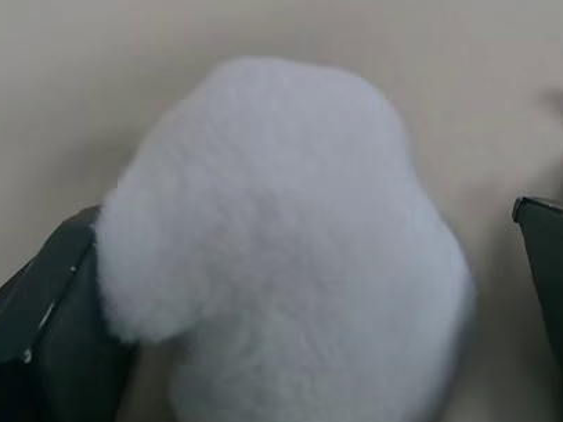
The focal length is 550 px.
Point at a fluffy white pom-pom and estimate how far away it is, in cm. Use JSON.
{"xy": [288, 251], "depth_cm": 6.9}
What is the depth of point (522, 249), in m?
0.110
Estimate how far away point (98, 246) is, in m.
0.070
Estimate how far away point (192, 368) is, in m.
0.073
